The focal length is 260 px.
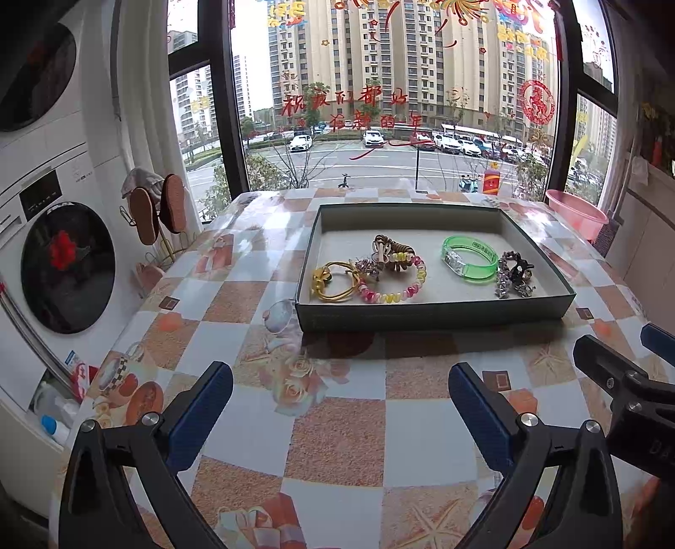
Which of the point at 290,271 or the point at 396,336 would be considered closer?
the point at 396,336

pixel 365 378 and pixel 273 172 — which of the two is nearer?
pixel 365 378

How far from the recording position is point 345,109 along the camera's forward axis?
0.964m

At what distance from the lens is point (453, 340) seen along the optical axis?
8.34 inches

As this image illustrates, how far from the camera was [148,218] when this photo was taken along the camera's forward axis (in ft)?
2.520

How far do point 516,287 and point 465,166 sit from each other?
1.126m

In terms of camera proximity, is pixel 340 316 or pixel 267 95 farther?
pixel 267 95

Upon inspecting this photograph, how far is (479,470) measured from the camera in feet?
0.407

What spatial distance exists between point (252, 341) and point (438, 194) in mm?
458

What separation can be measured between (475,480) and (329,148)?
1.263 m

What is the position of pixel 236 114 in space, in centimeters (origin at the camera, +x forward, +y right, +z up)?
(95.9, -49.4, 82.6)

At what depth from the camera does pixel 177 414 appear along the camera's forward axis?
62mm

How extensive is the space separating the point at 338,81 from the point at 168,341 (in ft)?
3.879

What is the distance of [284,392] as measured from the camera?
0.605ft

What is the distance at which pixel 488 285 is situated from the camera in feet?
0.851

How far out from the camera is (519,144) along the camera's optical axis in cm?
95.3

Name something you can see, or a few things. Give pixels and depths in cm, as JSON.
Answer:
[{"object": "tray", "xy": [430, 314], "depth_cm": 20.5}, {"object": "table", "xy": [337, 422], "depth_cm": 16.5}]

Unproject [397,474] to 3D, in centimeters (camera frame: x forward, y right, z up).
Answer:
(13.2, 3.6, -11.7)
